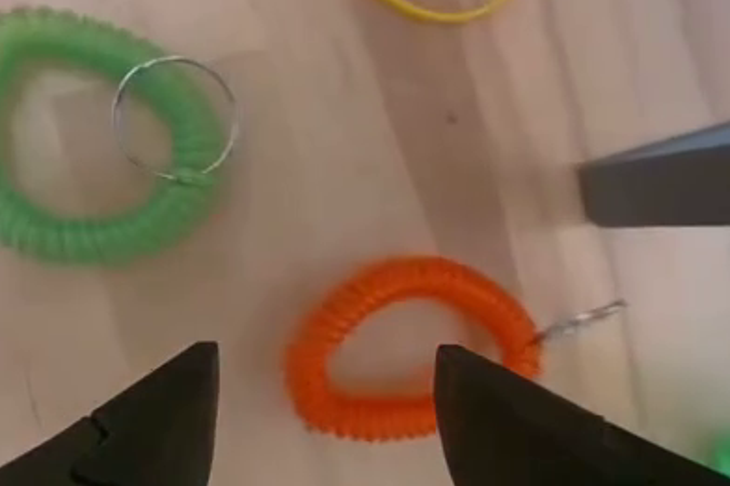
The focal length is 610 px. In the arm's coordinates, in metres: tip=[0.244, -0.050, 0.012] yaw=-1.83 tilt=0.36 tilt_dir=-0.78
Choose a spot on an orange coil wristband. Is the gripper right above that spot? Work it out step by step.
Orange coil wristband: pixel (406, 351)
Where the gripper would land: (308, 342)
Gap right in the picture: about 0.025 m
Gap up in the picture: about -0.004 m
Picture right, in the arm's axes = (cos(yaw), sin(yaw)) = (cos(-1.83), sin(-1.83)) = (-0.256, -0.967)
Picture up, in the arm's axes = (-sin(yaw), cos(yaw)) = (0.967, -0.256)
Move = gap right * picture right + gap up * picture up = 0.025 * (-0.256, -0.967) + (-0.004) * (0.967, -0.256) = (-0.010, -0.023) m
Target = tip + move = (0.244, -0.050) + (-0.010, -0.023) = (0.234, -0.073) m
Length of the move = sqrt((-0.010)^2 + (-0.023)^2) = 0.025 m
Lined up (within 0.02 m)? 0.025 >= 0.02, so no
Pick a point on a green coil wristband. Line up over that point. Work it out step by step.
Green coil wristband: pixel (77, 159)
Where the gripper would land: (308, 342)
Gap right in the picture: about -0.049 m
Gap up in the picture: about 0.039 m
Picture right, in the arm's axes = (cos(yaw), sin(yaw)) = (cos(-1.83), sin(-1.83)) = (-0.256, -0.967)
Picture up, in the arm's axes = (-sin(yaw), cos(yaw)) = (0.967, -0.256)
Move = gap right * picture right + gap up * picture up = -0.049 * (-0.256, -0.967) + 0.039 * (0.967, -0.256) = (0.050, 0.037) m
Target = tip + move = (0.244, -0.050) + (0.050, 0.037) = (0.294, -0.013) m
Length of the move = sqrt(0.050^2 + 0.037^2) = 0.062 m
Lined up already (within 0.02 m)? 0.062 >= 0.02, so no
